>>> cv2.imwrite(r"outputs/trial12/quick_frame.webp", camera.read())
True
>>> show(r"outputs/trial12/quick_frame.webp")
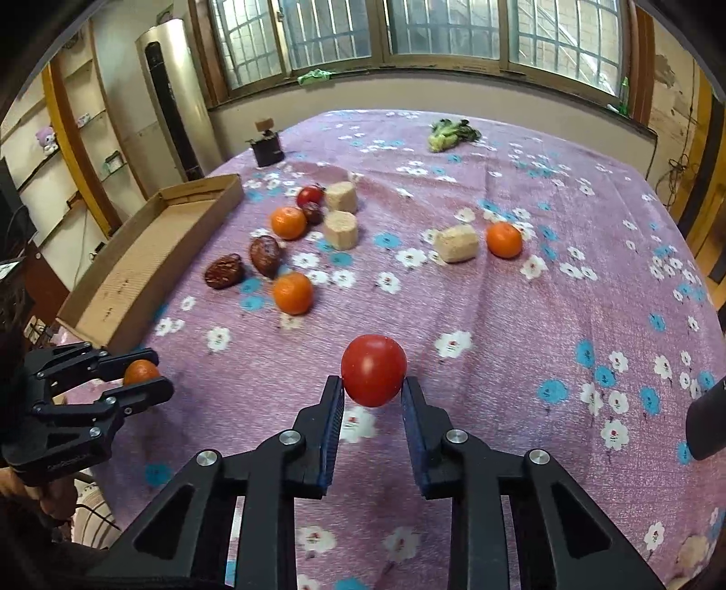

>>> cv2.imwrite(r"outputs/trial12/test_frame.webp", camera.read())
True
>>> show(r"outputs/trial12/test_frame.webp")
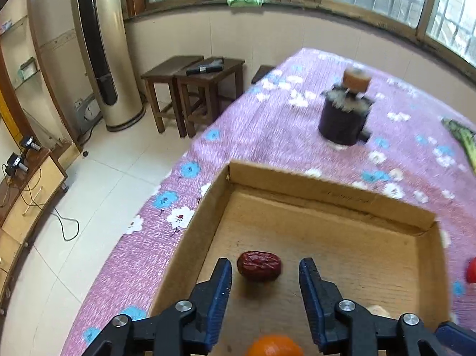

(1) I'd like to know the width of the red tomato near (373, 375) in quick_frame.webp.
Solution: 29 mm
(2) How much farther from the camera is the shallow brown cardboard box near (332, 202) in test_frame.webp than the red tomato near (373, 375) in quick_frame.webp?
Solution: 70 mm
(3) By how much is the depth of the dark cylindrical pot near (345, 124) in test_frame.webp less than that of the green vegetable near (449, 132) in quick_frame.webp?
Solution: 167 mm
